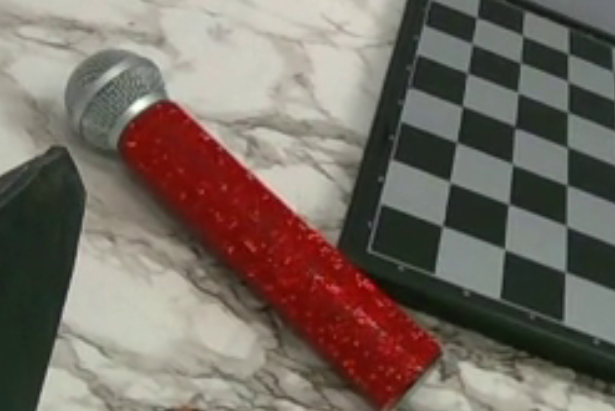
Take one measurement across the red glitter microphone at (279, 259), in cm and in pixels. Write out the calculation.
Physical span: about 22.3 cm
Endpoints: (80, 63), (410, 388)
Apparent span = sqrt((410 - 80)^2 + (388 - 63)^2) = 463 px
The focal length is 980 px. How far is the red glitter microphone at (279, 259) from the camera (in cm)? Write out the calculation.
Distance from the camera = focal length * physical span / apparent span = 980 * 22.3 / 463 = 47.2 cm
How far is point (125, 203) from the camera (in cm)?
48.3
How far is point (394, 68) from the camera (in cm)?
61.2
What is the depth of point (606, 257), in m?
0.545
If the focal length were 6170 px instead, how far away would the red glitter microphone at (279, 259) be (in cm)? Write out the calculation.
Distance from the camera = focal length * physical span / apparent span = 6170 * 22.3 / 463 = 297.2 cm
